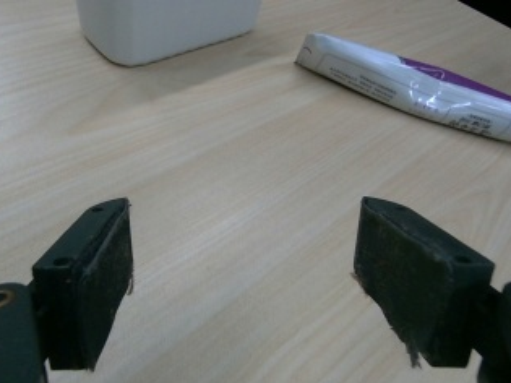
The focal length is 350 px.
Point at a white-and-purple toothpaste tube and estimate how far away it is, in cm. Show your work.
Position in the image: (409, 85)
Opposite edges: (418, 114), (435, 67)
Size in the image = √((435 - 418)² + (114 - 67)²) = 50 px
True size ≈ 3.6 cm
Distance = focal length · true size / size in the image = 350 · 3.6 / 50 = 25.2 cm
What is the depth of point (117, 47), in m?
0.240
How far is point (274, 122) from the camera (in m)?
0.247
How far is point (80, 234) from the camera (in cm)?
7.8
